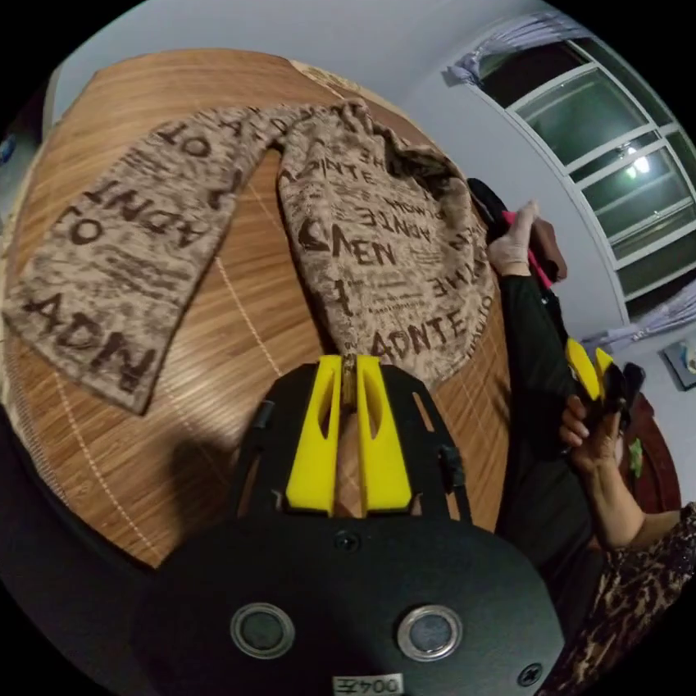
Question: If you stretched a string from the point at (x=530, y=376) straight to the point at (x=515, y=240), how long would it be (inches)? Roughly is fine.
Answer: 17 inches.

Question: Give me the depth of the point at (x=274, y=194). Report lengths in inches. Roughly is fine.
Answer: 10 inches.

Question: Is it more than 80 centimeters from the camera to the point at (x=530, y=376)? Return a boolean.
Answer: False

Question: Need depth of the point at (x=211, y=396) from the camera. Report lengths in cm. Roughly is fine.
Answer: 14 centimeters.

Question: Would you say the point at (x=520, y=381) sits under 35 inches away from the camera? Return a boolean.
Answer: True

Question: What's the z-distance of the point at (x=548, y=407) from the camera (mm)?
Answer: 414 millimeters.

